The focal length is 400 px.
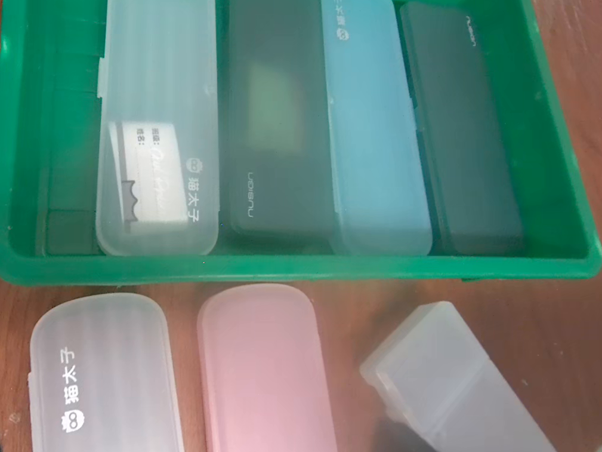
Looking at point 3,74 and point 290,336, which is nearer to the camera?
point 3,74

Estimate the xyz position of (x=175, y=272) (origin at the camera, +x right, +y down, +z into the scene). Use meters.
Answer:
(-0.058, 0.021, 0.179)

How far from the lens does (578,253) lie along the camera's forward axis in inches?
12.65

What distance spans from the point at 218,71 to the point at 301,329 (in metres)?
0.18

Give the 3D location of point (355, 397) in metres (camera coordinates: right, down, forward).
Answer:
(0.031, 0.105, 0.285)

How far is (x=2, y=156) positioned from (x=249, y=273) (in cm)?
12.7

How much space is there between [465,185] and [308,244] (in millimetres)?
137

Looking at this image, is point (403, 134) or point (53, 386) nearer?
point (53, 386)

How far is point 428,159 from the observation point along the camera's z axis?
0.33 metres

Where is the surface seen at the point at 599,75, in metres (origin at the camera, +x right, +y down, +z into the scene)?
(0.290, -0.145, 0.503)

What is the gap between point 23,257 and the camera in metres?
0.15

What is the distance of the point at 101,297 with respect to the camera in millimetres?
203

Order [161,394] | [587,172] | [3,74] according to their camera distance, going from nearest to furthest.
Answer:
[3,74] → [161,394] → [587,172]

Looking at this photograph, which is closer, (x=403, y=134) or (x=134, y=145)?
(x=134, y=145)

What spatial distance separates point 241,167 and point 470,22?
24.9 centimetres

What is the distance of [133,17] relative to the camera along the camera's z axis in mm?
244

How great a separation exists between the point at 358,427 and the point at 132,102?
0.794 ft

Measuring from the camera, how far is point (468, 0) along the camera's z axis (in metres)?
0.39

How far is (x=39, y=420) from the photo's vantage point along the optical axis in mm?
175

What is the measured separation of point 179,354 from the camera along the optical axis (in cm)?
23.3

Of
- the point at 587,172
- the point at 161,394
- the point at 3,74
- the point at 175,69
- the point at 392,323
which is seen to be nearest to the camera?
the point at 3,74

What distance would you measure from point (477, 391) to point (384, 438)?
0.22 metres

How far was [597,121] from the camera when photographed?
481mm
